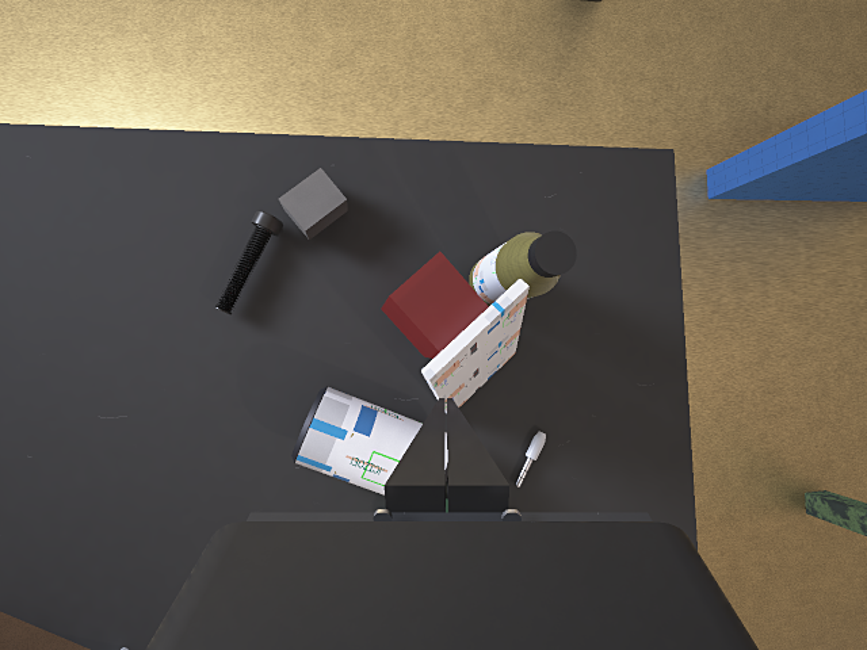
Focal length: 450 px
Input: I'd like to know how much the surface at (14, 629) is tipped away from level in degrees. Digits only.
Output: 90
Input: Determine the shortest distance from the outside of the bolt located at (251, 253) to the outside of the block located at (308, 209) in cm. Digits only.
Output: 1
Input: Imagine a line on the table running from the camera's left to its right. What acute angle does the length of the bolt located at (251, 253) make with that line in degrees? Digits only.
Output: 65
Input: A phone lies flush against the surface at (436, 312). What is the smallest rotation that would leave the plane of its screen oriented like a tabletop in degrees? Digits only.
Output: 0
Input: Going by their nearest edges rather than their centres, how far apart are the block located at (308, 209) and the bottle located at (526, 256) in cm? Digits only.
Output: 13
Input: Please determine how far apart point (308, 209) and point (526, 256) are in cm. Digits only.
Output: 19
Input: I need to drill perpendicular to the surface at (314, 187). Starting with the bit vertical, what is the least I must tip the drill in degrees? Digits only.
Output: 0
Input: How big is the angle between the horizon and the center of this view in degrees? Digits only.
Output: 80
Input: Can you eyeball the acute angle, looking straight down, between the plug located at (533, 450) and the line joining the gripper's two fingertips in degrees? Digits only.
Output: 61
